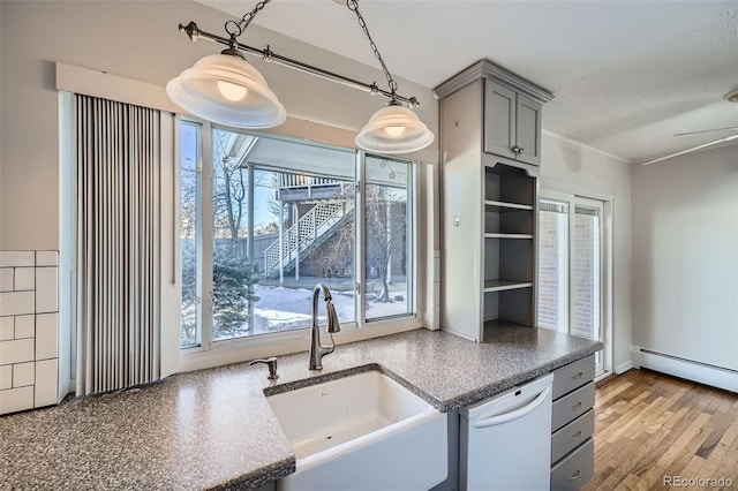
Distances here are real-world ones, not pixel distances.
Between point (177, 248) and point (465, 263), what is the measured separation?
153 centimetres

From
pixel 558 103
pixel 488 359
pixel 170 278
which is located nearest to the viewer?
pixel 170 278

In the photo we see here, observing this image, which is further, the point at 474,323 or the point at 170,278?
the point at 474,323

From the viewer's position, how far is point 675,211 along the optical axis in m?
3.41

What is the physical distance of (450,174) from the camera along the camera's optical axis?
6.66 ft

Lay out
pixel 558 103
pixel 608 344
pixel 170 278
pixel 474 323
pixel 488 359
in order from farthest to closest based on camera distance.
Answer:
pixel 608 344
pixel 558 103
pixel 474 323
pixel 488 359
pixel 170 278

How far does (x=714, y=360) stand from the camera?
318 cm

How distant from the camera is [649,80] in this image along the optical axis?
192 cm

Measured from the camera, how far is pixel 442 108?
2.10 metres

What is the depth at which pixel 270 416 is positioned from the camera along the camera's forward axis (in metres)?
1.07

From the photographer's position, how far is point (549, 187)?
8.97 ft

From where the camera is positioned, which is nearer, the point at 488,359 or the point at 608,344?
the point at 488,359

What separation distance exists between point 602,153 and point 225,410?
13.3 ft

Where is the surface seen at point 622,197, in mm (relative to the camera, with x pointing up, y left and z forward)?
(549, -2901, 3598)

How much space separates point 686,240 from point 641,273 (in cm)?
54

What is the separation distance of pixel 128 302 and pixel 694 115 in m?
3.83

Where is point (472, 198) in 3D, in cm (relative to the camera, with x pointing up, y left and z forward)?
(28, -61, 187)

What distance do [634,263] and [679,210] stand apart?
71 centimetres

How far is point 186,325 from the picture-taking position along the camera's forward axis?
1454 millimetres

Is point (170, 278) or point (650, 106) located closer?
point (170, 278)

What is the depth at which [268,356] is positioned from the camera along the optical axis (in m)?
1.59

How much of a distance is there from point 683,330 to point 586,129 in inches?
99.4

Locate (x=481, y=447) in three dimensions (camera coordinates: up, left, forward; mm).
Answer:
(-806, -448, 1250)
